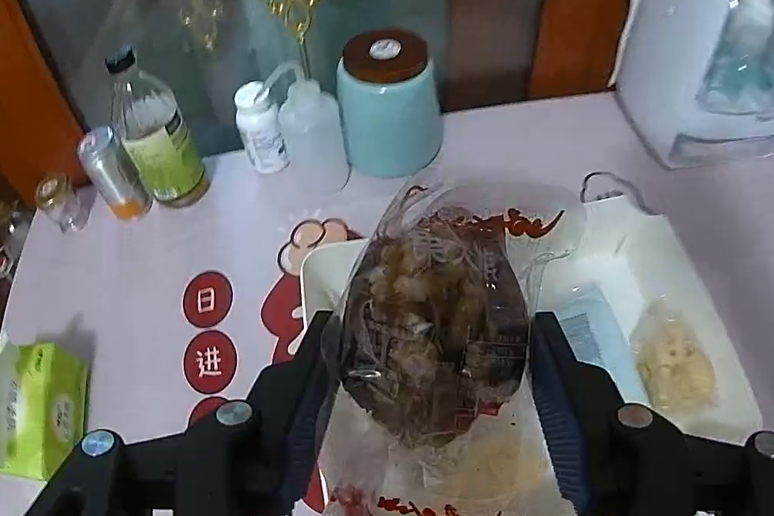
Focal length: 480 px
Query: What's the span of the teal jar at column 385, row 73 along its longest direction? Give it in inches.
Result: About 6.2 in.
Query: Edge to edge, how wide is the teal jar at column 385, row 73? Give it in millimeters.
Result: 95 mm wide.
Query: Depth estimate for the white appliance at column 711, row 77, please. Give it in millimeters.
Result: 427 mm from the camera.
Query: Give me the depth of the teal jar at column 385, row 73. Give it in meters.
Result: Around 0.433 m.
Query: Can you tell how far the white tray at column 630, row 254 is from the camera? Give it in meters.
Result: Estimated at 0.438 m.
